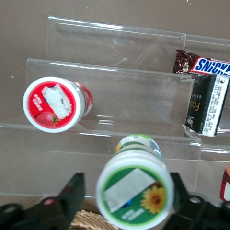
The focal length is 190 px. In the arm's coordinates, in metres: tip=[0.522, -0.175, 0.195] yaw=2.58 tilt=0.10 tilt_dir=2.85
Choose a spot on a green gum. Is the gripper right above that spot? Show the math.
Green gum: at (134, 189)
Spot straight below the gripper: (127, 178)
Error right in the image ≈ 0.004 m
Error up in the image ≈ 0.005 m (measured parallel to the ground, though from here the point appears below the landing spot)
Image right, in the arm's axes = (cos(yaw), sin(yaw)) = (cos(2.58), sin(2.58)) = (-0.846, 0.533)
Image up, in the arm's axes = (-sin(yaw), cos(yaw)) = (-0.533, -0.846)
Move = error right × image right + error up × image up = 0.004 × (-0.846, 0.533) + 0.005 × (-0.533, -0.846) = (-0.006, -0.002) m
Target = tip + move = (0.522, -0.175) + (-0.006, -0.002) = (0.516, -0.177) m
Length of the move = √((-0.006)² + (-0.002)²) = 0.006 m
Lined up (within 0.02 m)? 0.006 < 0.02, so yes
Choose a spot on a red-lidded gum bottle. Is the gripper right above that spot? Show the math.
Red-lidded gum bottle: at (54, 104)
Spot straight below the gripper: (127, 178)
Error right in the image ≈ -0.068 m
Error up in the image ≈ 0.063 m
Image right, in the arm's axes = (cos(yaw), sin(yaw)) = (cos(2.58), sin(2.58)) = (-0.846, 0.533)
Image up, in the arm's axes = (-sin(yaw), cos(yaw)) = (-0.533, -0.846)
Move = error right × image right + error up × image up = -0.068 × (-0.846, 0.533) + 0.063 × (-0.533, -0.846) = (0.024, -0.090) m
Target = tip + move = (0.522, -0.175) + (0.024, -0.090) = (0.546, -0.265) m
Length of the move = √(0.024² + (-0.090)²) = 0.093 m
Lined up (within 0.02 m)? 0.093 ≥ 0.02, so no
